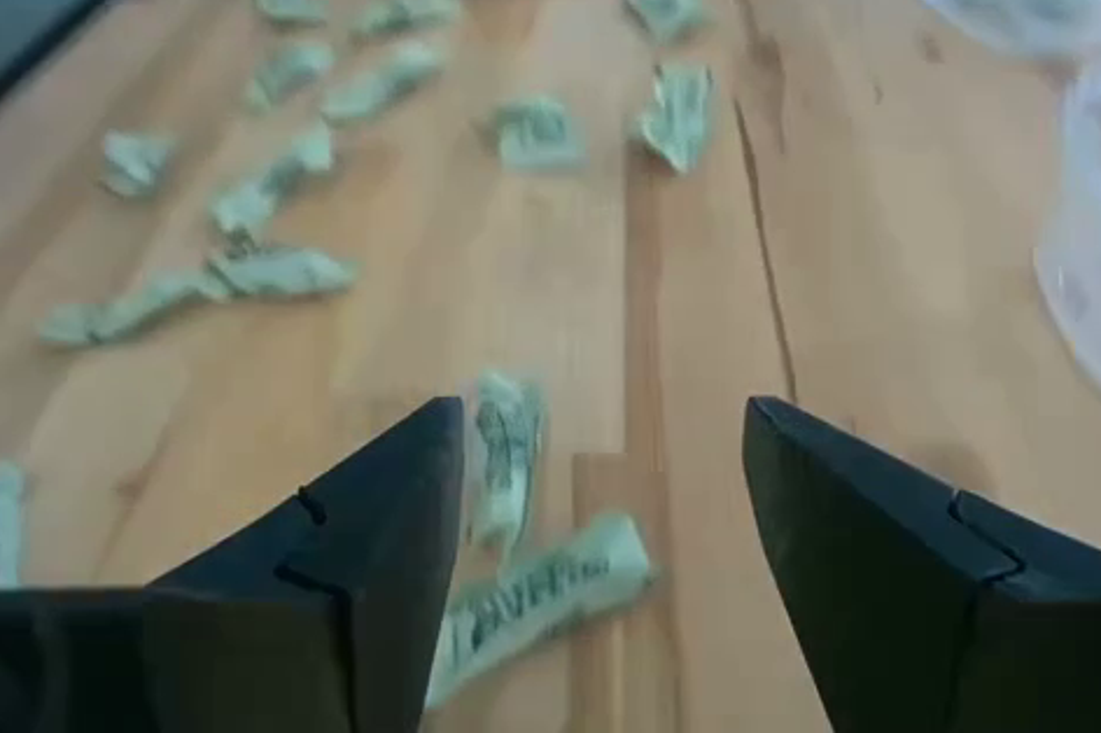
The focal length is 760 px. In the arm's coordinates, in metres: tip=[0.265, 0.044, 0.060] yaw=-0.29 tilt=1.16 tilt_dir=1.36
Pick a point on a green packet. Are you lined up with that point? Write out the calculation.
Green packet: at (586, 577)
Where the gripper would land if lowered vertically: (658, 643)
Offset right in the image ~ -0.014 m
Offset up in the image ~ 0.016 m
Image right, in the arm's axes = (cos(yaw), sin(yaw)) = (cos(-0.29), sin(-0.29)) = (0.958, -0.286)
Image up, in the arm's axes = (-sin(yaw), cos(yaw)) = (0.286, 0.958)
Move = offset right * image right + offset up * image up = -0.014 * (0.958, -0.286) + 0.016 * (0.286, 0.958) = (-0.009, 0.019) m
Goal = tip + move = (0.265, 0.044) + (-0.009, 0.019) = (0.256, 0.063) m
Length of the move = sqrt((-0.009)**2 + 0.019**2) = 0.021 m
Lined up (within 0.02 m)? 0.021 >= 0.02, so no
